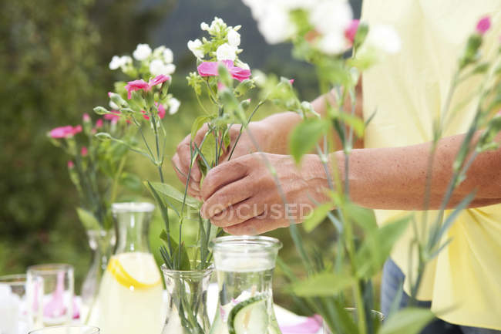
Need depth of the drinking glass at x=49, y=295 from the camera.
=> ~113.7cm
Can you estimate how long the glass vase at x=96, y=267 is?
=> ~14.9cm
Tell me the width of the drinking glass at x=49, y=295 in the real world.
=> ~6.7cm
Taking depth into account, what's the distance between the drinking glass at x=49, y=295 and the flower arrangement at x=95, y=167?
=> ~24.1cm
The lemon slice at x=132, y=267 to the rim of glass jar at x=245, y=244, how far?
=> ~31.2cm
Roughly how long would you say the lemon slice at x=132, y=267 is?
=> ~7.4cm
